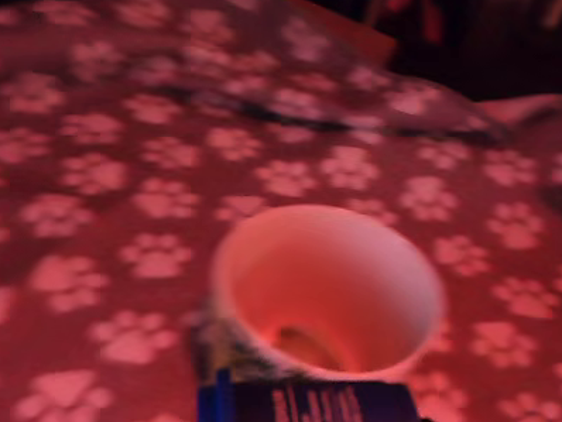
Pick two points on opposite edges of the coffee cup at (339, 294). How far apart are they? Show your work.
True size ≈ 8.2 cm
Opposite edges: (216, 248), (437, 331)
Size in pixels = sqrt((437 - 216)^2 + (331 - 248)^2) = 236 px
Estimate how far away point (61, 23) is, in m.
0.37
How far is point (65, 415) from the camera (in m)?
0.26
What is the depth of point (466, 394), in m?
0.30
